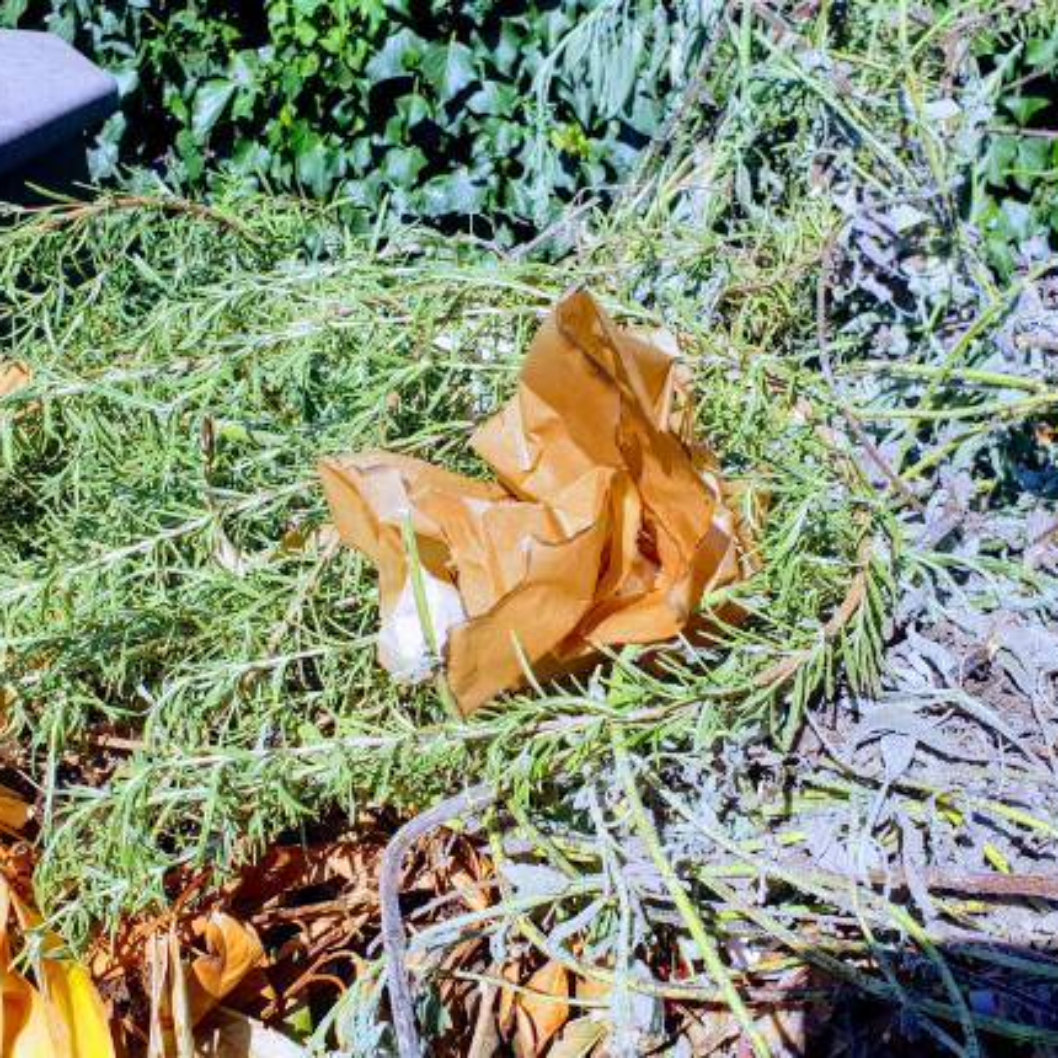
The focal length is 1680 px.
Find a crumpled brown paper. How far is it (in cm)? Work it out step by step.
Location: (552, 517)
Opposite edges: (380, 636), (690, 429)
Size in the image = sqrt((690 - 380)^2 + (636 - 429)^2) = 373 px
Actual size: about 15.0 cm
Distance = focal length * actual size / size in the image = 1680 * 15.0 / 373 = 67.6 cm
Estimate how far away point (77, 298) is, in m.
0.910
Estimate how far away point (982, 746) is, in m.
0.678
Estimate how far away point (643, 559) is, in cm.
69.8
